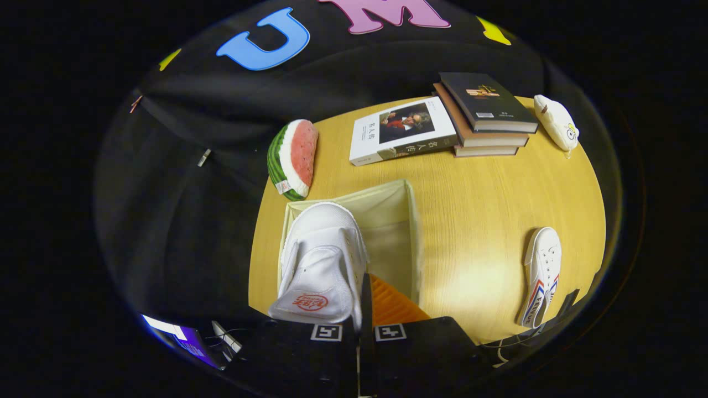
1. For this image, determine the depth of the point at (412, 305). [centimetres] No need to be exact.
9 centimetres
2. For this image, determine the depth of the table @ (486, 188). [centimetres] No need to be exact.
31 centimetres
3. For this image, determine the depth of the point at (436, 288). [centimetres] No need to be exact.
29 centimetres
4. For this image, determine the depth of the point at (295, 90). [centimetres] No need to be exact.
52 centimetres
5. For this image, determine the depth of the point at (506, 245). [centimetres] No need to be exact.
26 centimetres
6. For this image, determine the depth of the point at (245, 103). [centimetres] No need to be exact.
52 centimetres
